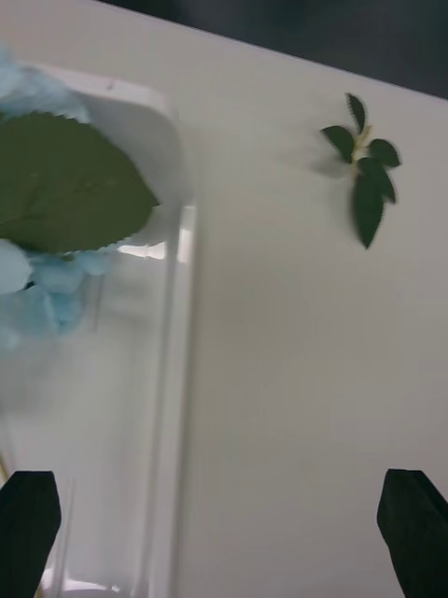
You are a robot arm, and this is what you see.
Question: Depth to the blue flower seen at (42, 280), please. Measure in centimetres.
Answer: 23.2 cm

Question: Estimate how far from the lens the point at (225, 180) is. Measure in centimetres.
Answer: 34.9 cm

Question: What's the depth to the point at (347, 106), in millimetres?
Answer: 406 mm

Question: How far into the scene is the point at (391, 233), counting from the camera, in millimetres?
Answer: 378 mm

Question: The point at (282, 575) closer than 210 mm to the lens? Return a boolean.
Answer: false

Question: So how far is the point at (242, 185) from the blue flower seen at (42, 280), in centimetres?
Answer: 20.4 cm

